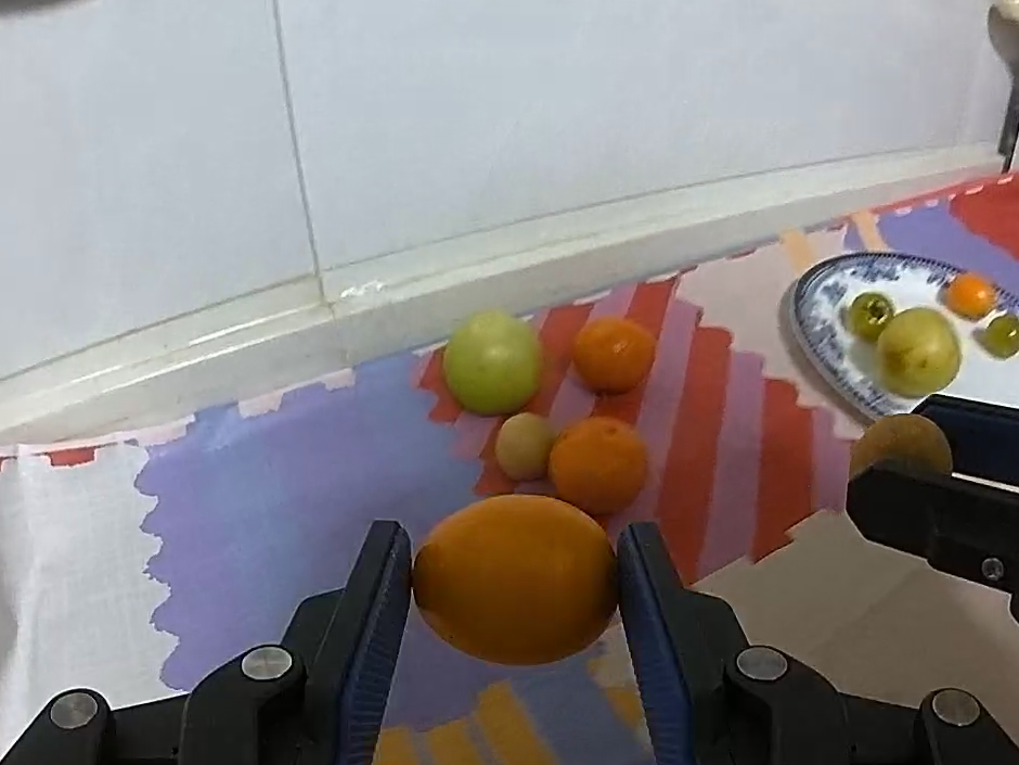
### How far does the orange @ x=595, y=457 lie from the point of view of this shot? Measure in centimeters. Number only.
25.9

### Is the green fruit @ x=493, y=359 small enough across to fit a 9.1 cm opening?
Yes

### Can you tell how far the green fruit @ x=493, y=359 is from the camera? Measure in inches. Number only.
12.1

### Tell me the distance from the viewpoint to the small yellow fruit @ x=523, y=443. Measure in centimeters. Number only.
28.1

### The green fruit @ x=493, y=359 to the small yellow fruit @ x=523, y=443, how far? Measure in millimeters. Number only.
46

